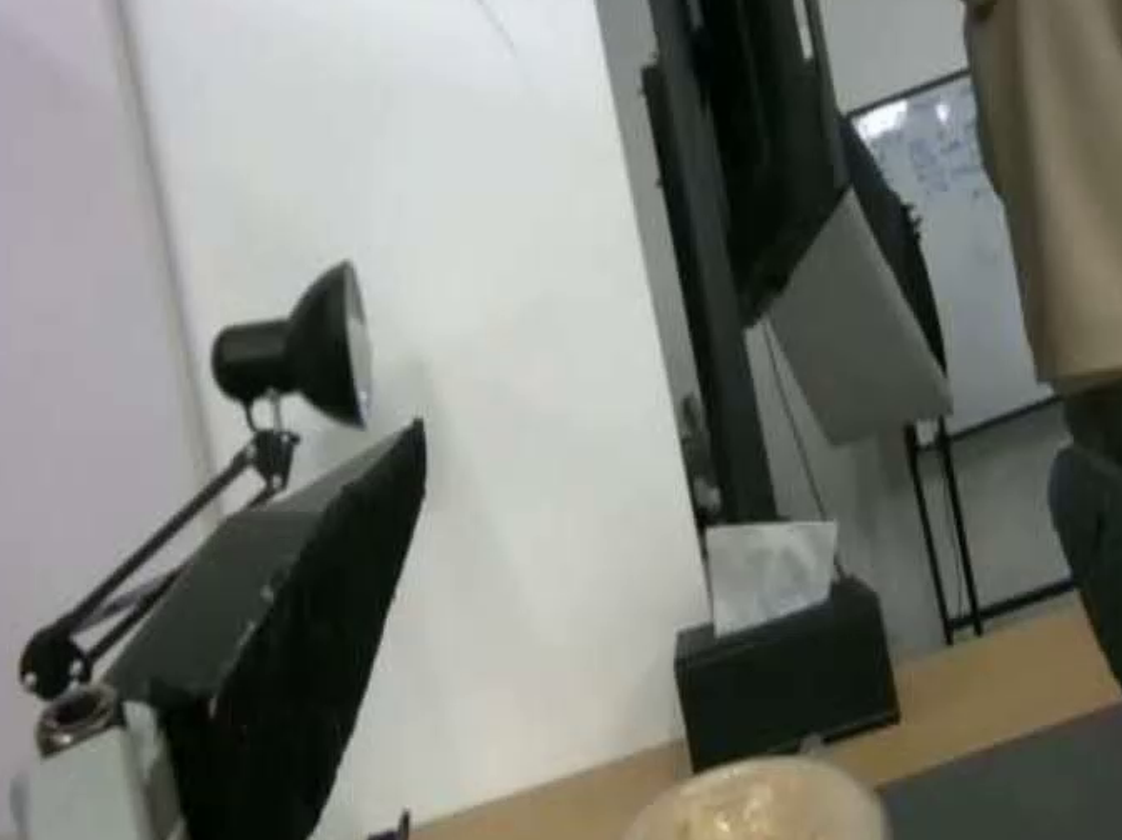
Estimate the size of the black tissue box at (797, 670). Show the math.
Physical span ≈ 19.1 cm
Opposite edges: (681, 703), (885, 646)
Span in pixels = √((885 - 681)² + (703 - 646)²) = 212 px
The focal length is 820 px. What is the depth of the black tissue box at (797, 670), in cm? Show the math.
Depth = focal length × physical span / span in pixels = 820 × 19.1 / 212 = 73.9 cm
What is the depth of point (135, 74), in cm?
96.4
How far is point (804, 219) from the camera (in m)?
0.93
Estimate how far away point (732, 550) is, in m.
0.79
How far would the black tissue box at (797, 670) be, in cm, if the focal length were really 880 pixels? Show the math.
Depth = focal length × physical span / span in pixels = 880 × 19.1 / 212 = 79.3 cm
